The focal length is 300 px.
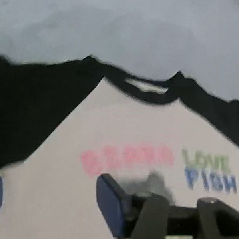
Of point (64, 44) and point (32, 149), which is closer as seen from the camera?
point (32, 149)

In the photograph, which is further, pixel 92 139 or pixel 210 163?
pixel 210 163

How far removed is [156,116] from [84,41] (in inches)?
6.31

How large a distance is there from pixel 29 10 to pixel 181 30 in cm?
35.8

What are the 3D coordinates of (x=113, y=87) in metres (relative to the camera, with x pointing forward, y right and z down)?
(0.350, -0.006, -0.038)

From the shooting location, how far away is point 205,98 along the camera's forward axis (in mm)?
435

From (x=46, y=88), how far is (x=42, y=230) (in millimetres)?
151

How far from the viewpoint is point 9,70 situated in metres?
0.290

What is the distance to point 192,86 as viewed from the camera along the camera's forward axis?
1.426 ft

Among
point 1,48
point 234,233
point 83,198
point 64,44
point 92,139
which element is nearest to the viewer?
point 234,233

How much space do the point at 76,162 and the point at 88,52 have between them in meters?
0.197

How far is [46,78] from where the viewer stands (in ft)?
1.015

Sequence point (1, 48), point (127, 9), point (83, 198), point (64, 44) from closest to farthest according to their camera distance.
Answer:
point (83, 198) → point (1, 48) → point (64, 44) → point (127, 9)

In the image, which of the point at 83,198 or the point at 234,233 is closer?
the point at 234,233

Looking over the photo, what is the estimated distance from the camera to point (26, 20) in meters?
0.405

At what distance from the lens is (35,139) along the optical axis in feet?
0.837

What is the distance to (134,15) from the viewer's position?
1.943 ft

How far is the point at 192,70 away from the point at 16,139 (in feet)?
1.202

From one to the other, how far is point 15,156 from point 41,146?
2.9cm

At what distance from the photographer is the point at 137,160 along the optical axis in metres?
0.298

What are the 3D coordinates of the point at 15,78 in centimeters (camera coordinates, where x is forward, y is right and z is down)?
(28.7, -10.5, -4.3)

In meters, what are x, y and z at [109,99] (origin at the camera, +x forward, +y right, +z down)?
(0.335, -0.011, -0.022)

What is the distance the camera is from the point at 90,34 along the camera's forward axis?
45.2cm
